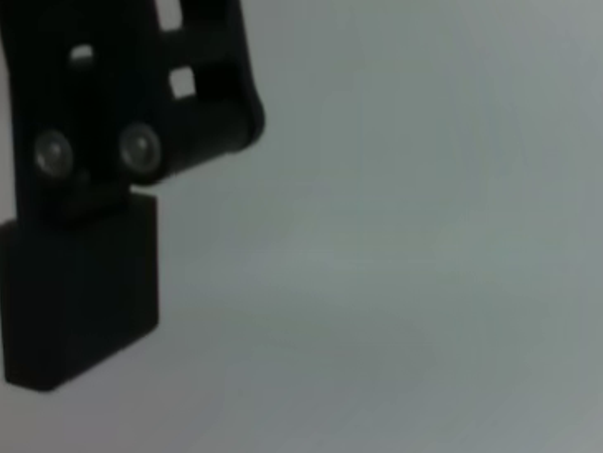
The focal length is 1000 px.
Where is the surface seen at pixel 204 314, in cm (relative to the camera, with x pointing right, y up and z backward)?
(-1.9, -1.7, -19.6)

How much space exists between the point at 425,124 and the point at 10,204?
0.084 meters

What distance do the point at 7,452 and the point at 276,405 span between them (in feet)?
0.169

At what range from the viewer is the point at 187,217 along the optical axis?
200 millimetres

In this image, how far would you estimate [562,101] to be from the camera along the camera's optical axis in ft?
0.672

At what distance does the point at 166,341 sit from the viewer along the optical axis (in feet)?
0.640

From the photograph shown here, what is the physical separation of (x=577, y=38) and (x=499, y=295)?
0.056 metres

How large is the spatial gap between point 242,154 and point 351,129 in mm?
23

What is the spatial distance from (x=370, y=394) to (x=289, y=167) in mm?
48

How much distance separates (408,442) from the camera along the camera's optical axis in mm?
191

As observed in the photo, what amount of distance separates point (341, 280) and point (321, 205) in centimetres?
1.6

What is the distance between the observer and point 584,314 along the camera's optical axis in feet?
0.641

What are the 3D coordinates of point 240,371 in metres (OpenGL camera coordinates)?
(-0.012, -0.028, -0.194)

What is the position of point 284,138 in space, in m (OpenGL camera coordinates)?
(-0.003, 0.018, -0.204)

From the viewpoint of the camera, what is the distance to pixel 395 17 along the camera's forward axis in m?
0.209

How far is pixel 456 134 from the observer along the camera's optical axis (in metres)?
0.204

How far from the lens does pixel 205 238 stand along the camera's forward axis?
0.654 ft

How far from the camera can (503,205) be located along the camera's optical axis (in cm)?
20.0
